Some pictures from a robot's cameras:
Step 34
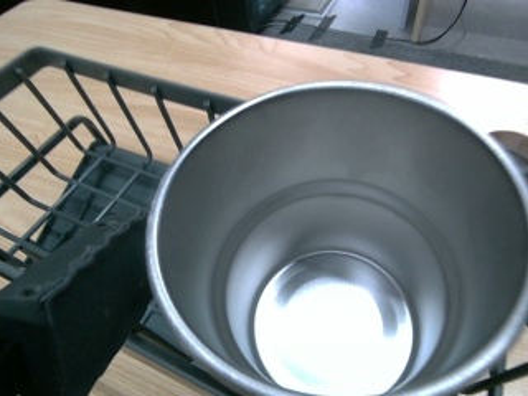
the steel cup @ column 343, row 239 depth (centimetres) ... 11
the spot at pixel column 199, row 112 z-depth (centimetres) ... 30
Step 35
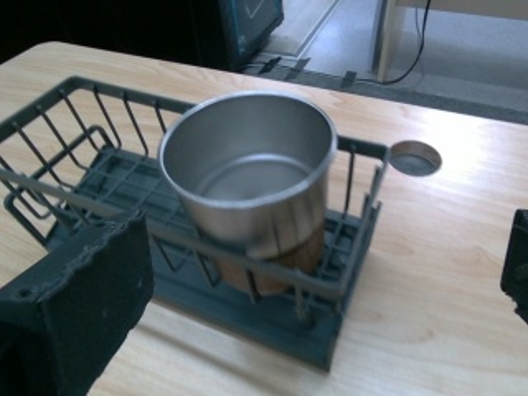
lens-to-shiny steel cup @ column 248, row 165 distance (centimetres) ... 21
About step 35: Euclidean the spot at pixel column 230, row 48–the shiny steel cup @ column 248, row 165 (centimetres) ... 136
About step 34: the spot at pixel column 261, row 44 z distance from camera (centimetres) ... 35
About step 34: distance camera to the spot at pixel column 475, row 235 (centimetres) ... 8
